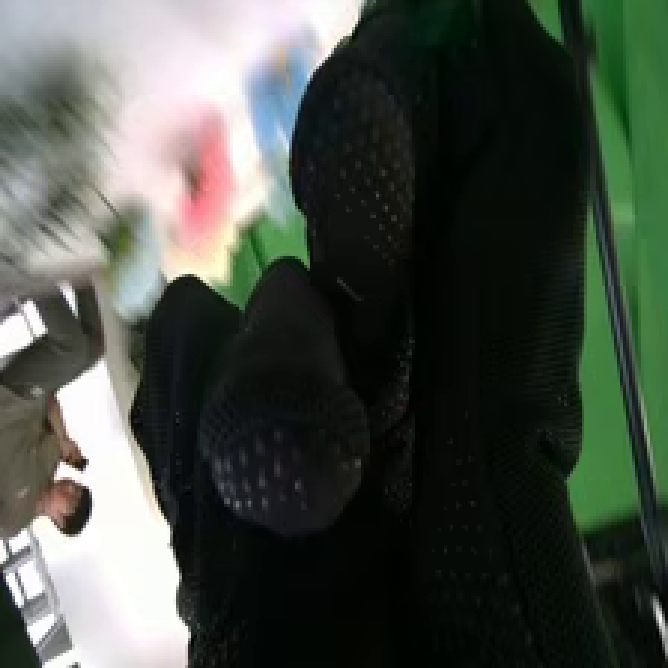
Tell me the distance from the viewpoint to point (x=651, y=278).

Approximately 114.2 cm.

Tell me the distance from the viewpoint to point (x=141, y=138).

Approximately 18.7 cm.

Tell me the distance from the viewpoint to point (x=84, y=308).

Approximately 216.0 cm.

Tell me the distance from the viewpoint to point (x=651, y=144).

Approximately 107.0 cm.

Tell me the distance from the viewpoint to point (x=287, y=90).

Approximately 19.9 cm.

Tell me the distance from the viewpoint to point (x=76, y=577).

Approximately 271.3 cm.

